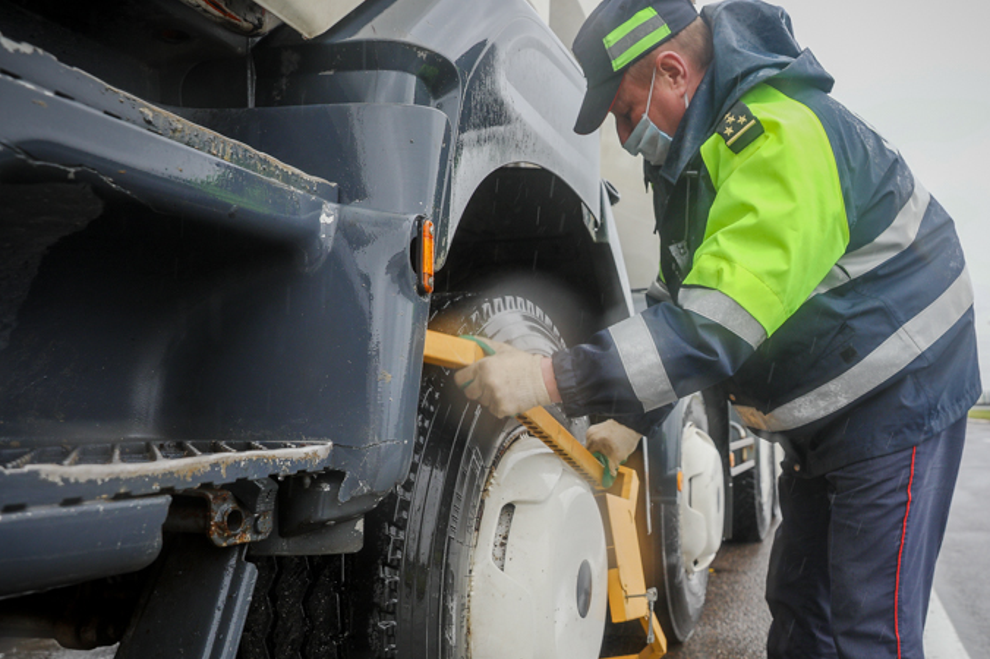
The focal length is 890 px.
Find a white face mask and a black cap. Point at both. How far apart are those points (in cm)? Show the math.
White face mask: pixel (650, 133), depth ≈ 153.1 cm
Black cap: pixel (624, 40), depth ≈ 142.8 cm
Gap across the image ≈ 12.9 cm
Depth gap = 153.1 − 142.8 = 10.3 cm
Straight-line distance = √(gap across the image² + depth gap²) = √(12.9² + 10.3²) = 16.5 cm
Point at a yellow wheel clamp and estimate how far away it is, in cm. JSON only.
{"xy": [612, 523], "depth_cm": 178.0}
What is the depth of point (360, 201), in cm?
97.0
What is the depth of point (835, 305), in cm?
142.9
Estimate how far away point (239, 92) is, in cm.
101.7
